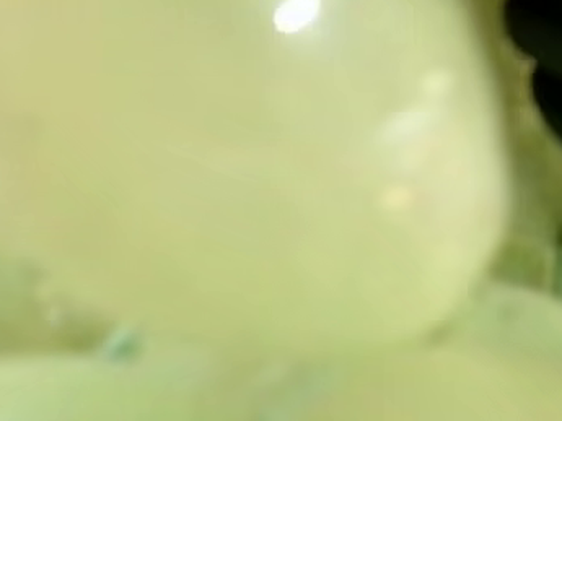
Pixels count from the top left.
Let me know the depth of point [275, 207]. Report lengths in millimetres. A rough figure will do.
84 mm

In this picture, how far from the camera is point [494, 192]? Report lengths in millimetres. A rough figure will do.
90 mm

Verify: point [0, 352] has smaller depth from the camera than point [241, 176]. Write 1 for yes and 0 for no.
0

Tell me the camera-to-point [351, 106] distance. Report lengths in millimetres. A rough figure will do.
89 mm

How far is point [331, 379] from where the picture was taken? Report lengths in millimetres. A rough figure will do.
102 mm

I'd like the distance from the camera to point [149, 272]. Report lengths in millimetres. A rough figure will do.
103 mm

